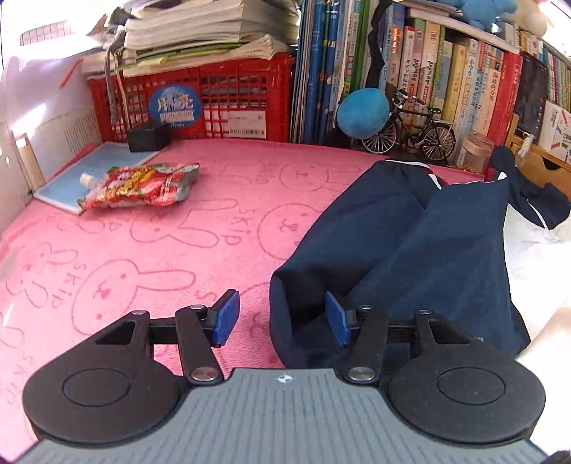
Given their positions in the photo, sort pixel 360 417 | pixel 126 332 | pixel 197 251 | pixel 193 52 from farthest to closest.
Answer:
pixel 193 52 → pixel 197 251 → pixel 126 332 → pixel 360 417

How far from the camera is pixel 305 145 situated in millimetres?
370

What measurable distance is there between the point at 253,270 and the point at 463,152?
0.387 metres

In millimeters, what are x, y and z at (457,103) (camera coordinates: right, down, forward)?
(285, -210, 337)

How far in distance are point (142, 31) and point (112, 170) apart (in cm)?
20.8

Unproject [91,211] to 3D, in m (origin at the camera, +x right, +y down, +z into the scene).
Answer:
(-0.228, -0.023, 0.253)

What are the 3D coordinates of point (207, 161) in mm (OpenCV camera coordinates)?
(-104, -93, 340)

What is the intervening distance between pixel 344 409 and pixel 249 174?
0.955 ft

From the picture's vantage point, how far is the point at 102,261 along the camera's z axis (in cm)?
19.7

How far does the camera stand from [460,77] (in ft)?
1.011

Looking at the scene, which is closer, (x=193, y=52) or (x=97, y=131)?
(x=193, y=52)

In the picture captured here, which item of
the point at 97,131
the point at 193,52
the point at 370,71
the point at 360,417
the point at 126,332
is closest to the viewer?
the point at 360,417

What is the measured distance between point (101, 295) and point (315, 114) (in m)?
0.342

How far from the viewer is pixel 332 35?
27.8 cm

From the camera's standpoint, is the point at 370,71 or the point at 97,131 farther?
the point at 97,131

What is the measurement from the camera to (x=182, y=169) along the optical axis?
0.923 feet

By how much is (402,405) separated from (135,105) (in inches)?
19.52

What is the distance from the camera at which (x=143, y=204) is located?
0.856 feet

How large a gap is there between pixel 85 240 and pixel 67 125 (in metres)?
0.283

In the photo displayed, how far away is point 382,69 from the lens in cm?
31.9

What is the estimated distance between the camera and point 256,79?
1.059 ft

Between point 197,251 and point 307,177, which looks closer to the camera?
point 197,251

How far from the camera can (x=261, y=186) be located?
0.291 meters
